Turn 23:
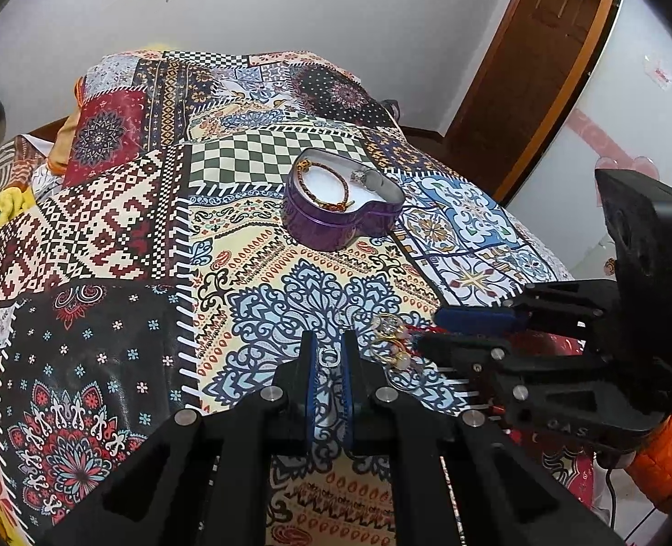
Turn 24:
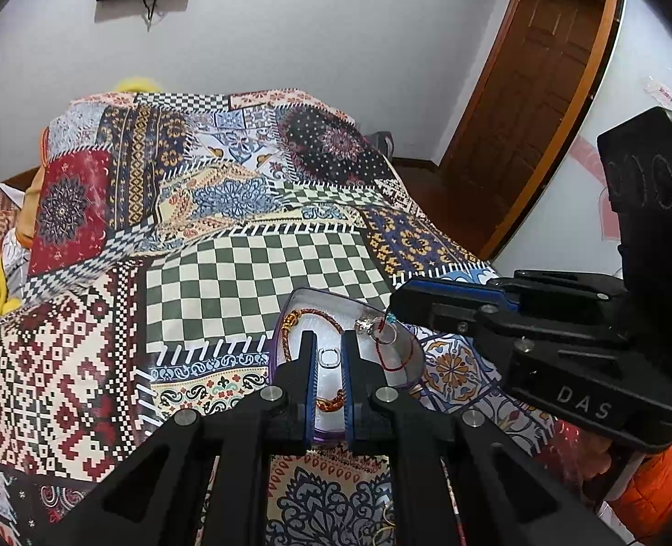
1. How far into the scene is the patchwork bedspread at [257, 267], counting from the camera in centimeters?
around 22 centimeters
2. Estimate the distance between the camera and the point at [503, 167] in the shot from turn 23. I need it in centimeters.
around 151 centimeters
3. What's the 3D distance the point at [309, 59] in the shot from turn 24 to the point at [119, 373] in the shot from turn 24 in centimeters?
around 145 centimeters
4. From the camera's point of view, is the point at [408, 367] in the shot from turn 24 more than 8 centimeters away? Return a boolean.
true
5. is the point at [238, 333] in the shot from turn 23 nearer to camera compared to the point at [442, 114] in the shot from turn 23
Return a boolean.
true
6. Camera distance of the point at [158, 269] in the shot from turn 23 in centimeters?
around 16 centimeters
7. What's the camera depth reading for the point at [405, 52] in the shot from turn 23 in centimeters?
around 129 centimeters
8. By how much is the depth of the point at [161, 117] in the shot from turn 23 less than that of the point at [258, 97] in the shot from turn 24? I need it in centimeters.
19 centimeters
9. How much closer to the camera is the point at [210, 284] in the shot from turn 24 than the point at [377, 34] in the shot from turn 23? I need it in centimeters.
95 centimeters
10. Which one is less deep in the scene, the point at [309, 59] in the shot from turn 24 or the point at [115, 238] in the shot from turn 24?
the point at [115, 238] in the shot from turn 24
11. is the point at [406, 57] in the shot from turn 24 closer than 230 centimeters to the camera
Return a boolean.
true
